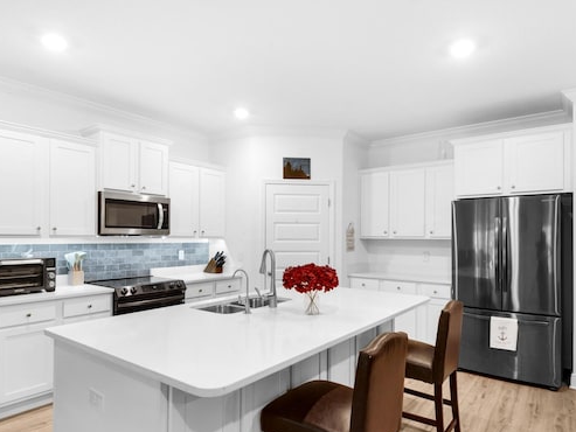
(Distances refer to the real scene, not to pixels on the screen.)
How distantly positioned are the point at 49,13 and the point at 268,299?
7.53 ft

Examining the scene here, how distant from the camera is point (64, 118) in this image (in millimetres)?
3961

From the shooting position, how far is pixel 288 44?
295 cm

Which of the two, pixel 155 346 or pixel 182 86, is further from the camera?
pixel 182 86

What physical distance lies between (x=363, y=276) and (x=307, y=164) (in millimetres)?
1593

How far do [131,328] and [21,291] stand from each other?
1.67 m

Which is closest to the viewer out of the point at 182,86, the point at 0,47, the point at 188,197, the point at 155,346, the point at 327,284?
the point at 155,346

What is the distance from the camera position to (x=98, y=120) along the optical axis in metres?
4.24

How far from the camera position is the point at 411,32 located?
9.05ft

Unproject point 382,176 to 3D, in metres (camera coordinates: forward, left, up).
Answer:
(5.40, -1.24, 0.51)

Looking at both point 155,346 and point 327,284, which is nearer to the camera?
point 155,346

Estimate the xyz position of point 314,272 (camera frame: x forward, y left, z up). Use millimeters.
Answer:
(2399, -158, -337)

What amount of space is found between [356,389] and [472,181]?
3.42 meters

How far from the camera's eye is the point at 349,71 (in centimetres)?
342

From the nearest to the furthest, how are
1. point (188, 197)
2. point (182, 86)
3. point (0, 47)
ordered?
point (0, 47) → point (182, 86) → point (188, 197)

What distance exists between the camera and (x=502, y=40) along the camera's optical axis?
9.37 ft

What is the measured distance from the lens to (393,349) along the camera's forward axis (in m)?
1.66

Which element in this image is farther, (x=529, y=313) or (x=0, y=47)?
(x=529, y=313)

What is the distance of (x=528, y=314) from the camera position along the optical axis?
3790mm

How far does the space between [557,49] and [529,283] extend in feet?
6.59

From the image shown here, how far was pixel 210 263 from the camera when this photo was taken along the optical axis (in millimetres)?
4979

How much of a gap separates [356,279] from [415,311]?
82 cm

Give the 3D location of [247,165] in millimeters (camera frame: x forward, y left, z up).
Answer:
(5174, 520, 640)
